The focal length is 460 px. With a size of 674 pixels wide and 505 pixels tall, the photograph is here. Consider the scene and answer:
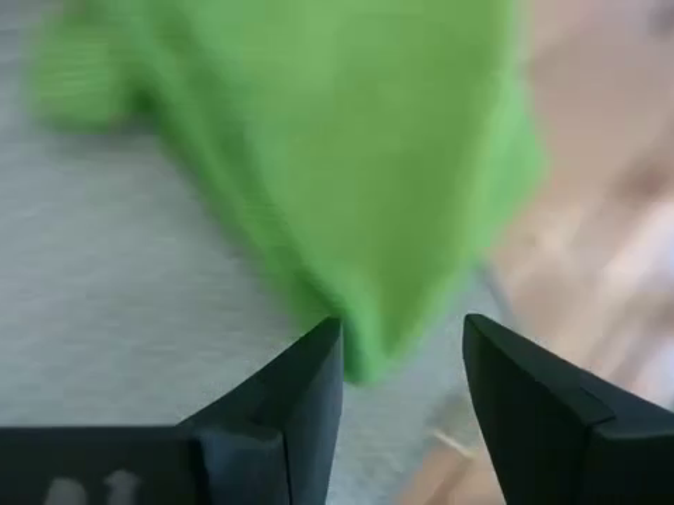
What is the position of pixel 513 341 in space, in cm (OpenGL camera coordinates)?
(3.5, -1.8, -8.7)

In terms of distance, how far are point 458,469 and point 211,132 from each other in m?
0.18

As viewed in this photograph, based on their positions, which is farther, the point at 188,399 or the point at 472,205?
the point at 472,205

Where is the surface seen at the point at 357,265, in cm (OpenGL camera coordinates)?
(0.7, -0.5, -15.9)

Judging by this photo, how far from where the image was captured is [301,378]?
7.3cm

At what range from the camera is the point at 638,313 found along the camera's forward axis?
0.936 feet

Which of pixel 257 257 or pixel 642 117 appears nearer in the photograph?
pixel 257 257

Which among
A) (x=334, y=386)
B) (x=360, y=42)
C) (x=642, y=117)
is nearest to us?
(x=334, y=386)

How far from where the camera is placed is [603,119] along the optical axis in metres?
0.26

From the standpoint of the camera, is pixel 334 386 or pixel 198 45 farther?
pixel 198 45

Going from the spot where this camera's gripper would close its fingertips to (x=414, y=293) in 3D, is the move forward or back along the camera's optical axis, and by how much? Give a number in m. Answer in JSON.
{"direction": "forward", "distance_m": 0.057}

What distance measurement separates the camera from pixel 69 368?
0.13 metres

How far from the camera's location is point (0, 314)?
0.398ft

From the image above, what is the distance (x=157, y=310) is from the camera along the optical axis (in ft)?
0.46

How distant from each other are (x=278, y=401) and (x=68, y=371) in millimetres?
93

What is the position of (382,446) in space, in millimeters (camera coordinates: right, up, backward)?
(19, -79, -183)

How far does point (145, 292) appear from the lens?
138mm

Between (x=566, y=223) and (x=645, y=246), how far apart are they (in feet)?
0.28

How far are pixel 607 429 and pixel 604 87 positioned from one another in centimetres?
26.2

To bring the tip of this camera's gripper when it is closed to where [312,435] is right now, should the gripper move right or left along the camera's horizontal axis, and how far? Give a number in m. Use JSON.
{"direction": "left", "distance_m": 0.019}

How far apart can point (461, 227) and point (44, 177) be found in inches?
5.23

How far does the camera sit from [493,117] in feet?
0.56

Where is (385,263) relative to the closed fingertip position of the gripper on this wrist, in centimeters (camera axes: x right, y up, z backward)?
(0.2, 1.6, -5.4)

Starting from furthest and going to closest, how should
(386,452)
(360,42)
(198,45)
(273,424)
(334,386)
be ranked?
(386,452) > (360,42) > (198,45) > (334,386) > (273,424)

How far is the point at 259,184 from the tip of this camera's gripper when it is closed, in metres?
0.07

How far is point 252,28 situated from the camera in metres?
0.14

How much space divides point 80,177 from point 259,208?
0.163ft
